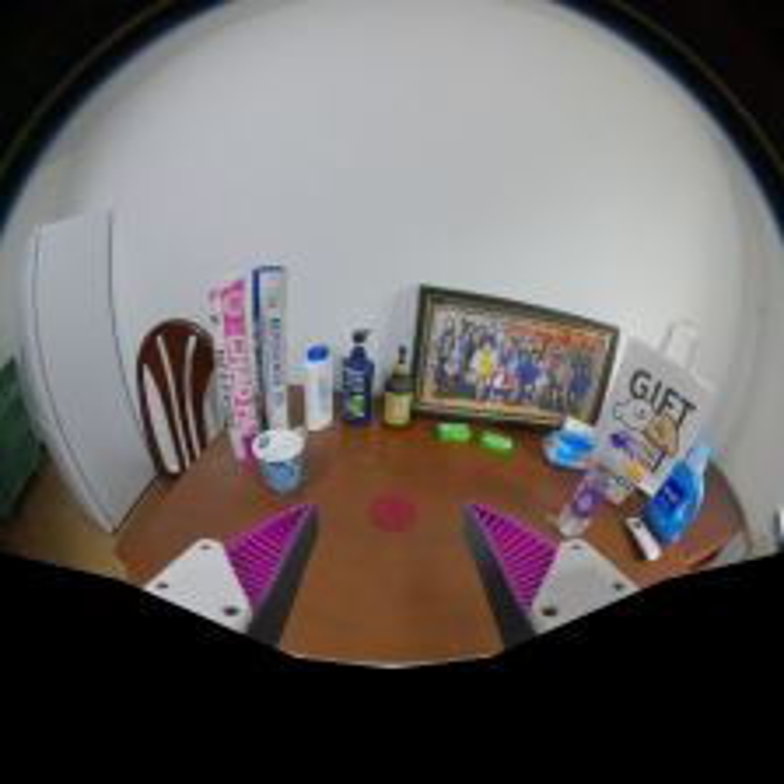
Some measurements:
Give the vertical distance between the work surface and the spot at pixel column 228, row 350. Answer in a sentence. Its height is 260 millimetres.
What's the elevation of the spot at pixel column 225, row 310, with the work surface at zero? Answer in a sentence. It's 332 millimetres up.
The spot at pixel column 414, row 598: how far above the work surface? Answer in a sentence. It's 0 millimetres up.
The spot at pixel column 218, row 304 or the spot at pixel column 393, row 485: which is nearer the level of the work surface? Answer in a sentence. It's the spot at pixel column 393, row 485.
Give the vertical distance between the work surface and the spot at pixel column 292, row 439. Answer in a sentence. It's 96 millimetres up.
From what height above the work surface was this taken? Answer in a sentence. It's 447 millimetres up.
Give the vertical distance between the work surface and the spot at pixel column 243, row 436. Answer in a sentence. It's 75 millimetres up.
